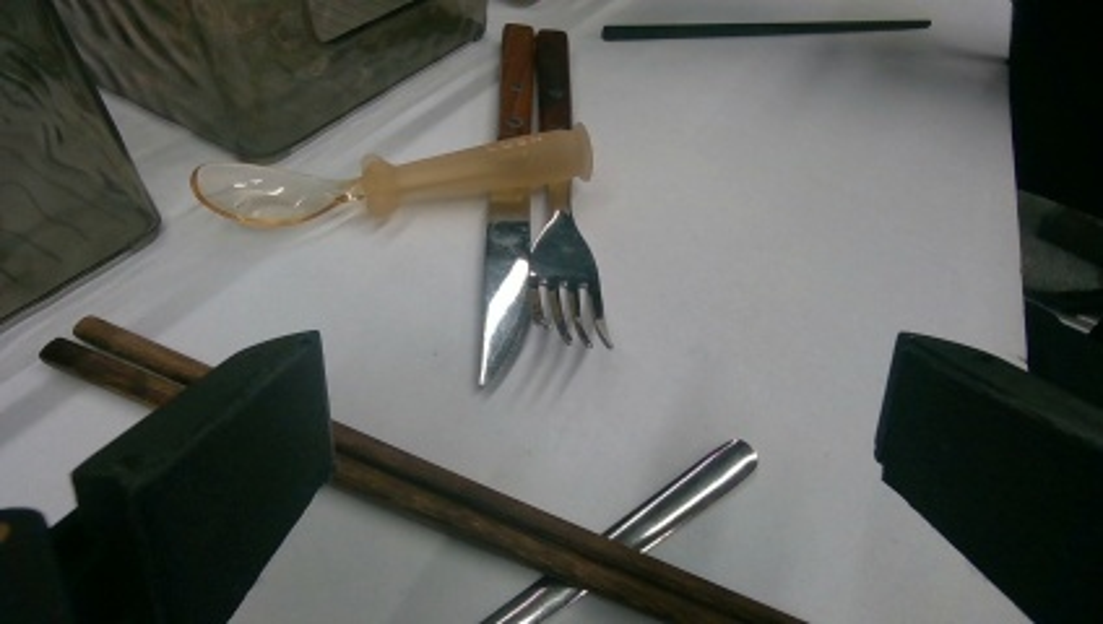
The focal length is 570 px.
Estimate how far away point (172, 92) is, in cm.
19.5
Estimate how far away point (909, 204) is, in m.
0.240
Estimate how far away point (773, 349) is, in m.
0.178
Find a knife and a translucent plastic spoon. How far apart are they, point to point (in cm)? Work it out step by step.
Knife: pixel (508, 313), depth: about 17.0 cm
Translucent plastic spoon: pixel (261, 196), depth: about 18.9 cm
Difference across the image: about 9.3 cm
Depth difference = 18.9 - 17.0 = 1.9 cm
Straight-line distance = sqrt(difference across the image^2 + depth difference^2) = sqrt(9.3^2 + 1.9^2) = 9.5 cm
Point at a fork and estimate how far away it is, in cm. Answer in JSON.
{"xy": [560, 261], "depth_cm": 18.6}
